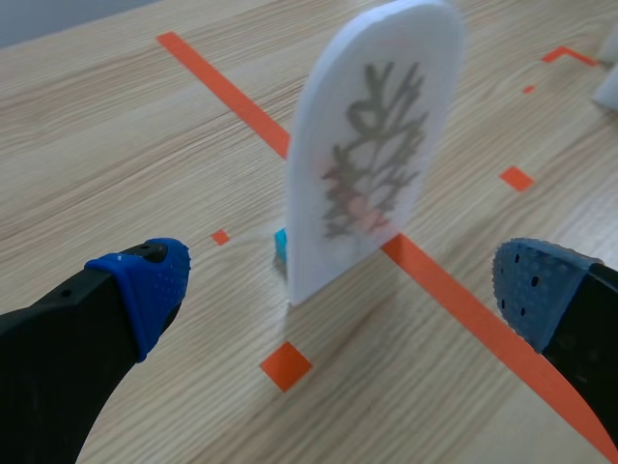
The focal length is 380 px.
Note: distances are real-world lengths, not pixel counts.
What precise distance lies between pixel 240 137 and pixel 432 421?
0.748 ft

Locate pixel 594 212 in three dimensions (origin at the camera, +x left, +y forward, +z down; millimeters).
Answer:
(-199, 266, -20)

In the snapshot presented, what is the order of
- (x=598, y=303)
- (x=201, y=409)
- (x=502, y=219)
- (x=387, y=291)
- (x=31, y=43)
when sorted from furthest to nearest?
(x=31, y=43), (x=502, y=219), (x=387, y=291), (x=201, y=409), (x=598, y=303)

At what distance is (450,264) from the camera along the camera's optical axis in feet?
0.776

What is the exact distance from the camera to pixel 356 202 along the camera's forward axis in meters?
0.176

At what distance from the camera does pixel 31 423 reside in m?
0.061

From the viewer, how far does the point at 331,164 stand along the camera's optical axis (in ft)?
0.467

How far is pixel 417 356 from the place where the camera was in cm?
20.4

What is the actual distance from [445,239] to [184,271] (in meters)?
0.186

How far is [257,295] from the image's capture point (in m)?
0.219

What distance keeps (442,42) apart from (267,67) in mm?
242

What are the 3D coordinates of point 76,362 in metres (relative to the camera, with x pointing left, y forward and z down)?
(0.045, 0.072, 0.023)

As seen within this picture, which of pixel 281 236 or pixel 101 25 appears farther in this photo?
pixel 101 25

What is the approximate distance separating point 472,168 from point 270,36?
0.774ft

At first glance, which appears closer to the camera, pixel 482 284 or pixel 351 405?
pixel 351 405

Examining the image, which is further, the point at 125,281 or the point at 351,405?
the point at 351,405

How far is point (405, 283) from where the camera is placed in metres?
0.228

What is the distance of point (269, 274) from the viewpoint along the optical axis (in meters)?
0.227

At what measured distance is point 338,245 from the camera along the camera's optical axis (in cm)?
19.9

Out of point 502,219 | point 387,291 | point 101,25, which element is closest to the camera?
point 387,291

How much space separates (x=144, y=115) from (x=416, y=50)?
0.243 metres

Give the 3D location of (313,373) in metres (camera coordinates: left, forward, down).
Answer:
(-0.001, 0.196, 0.069)

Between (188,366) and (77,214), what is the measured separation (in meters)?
0.131
